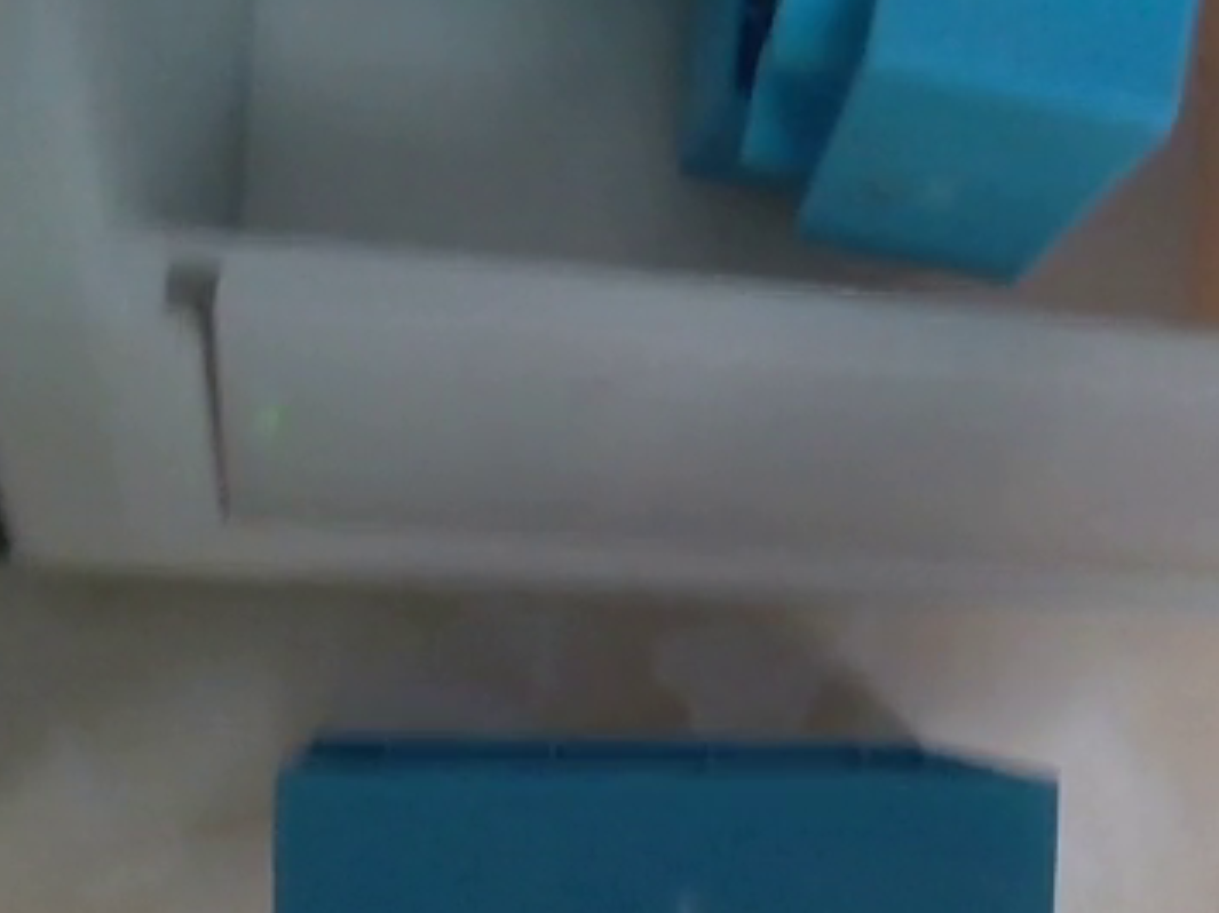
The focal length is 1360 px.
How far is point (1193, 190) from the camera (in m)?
0.141
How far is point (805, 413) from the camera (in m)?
0.096
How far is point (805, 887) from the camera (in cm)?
10.9
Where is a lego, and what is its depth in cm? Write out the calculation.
Location: (551, 876)
Edge pixels: (276, 900), (1052, 900)
Size in the image = 1052 - 276 = 776 px
Actual size ~ 6.3 cm
Depth = focal length * actual size / size in the image = 1360 * 6.3 / 776 = 11.0 cm
